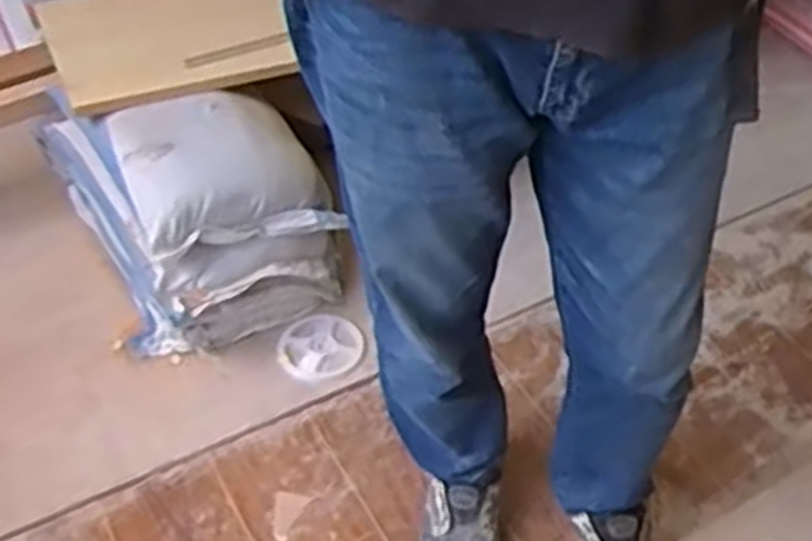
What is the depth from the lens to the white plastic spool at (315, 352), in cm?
143.8
